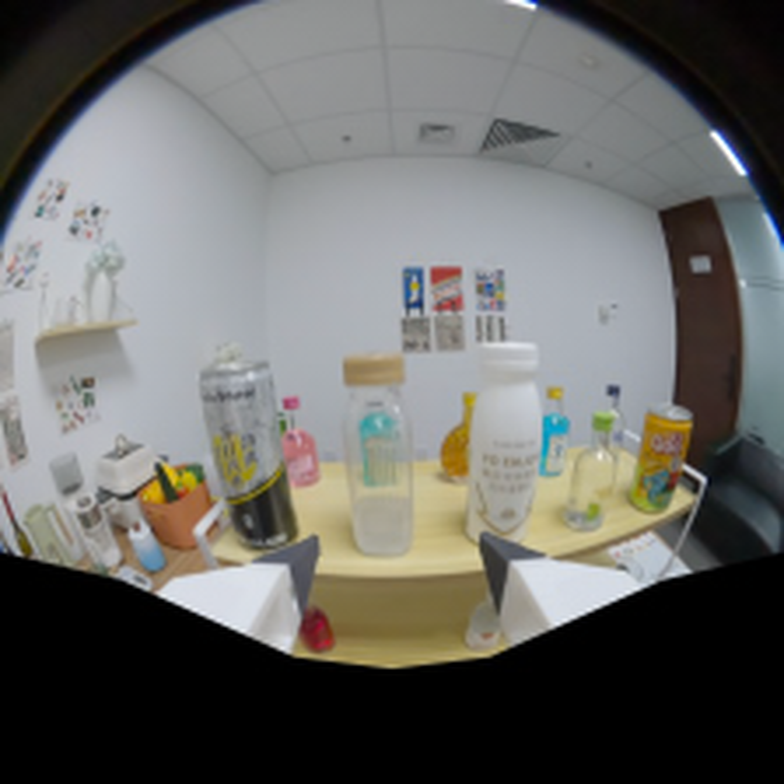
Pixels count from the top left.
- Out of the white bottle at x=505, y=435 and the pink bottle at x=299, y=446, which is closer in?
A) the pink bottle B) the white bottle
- B)
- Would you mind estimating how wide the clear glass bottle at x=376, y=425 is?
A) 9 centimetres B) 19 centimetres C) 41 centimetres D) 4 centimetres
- D)
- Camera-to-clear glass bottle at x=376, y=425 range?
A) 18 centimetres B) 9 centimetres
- A)
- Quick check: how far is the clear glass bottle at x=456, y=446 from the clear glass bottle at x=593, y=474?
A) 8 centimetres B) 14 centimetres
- B)
